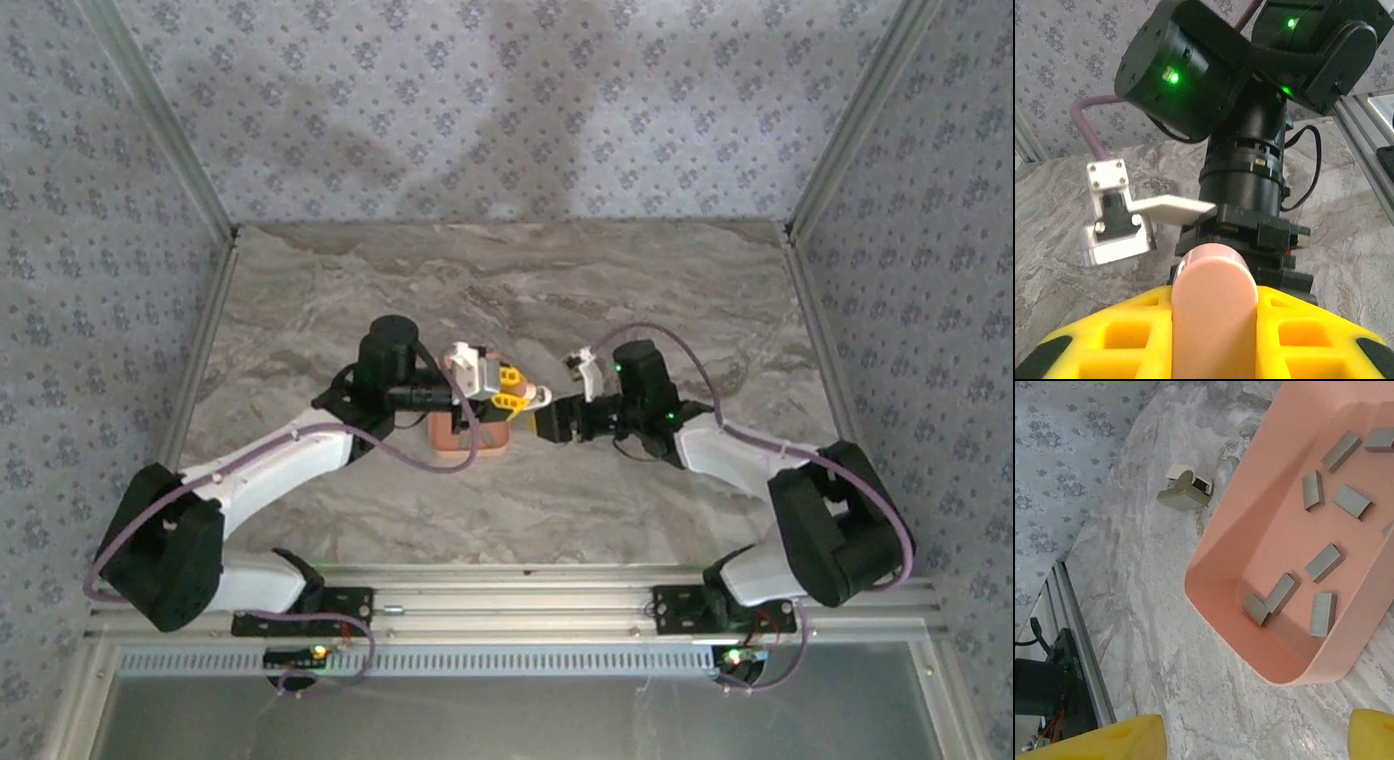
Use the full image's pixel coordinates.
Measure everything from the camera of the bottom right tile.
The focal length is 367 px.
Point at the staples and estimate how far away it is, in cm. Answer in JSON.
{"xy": [1323, 561], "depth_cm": 21.9}
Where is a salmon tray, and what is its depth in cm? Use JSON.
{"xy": [1252, 515], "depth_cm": 26.2}
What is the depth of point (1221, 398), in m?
0.39
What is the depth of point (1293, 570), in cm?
24.2
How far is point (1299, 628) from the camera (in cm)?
22.4
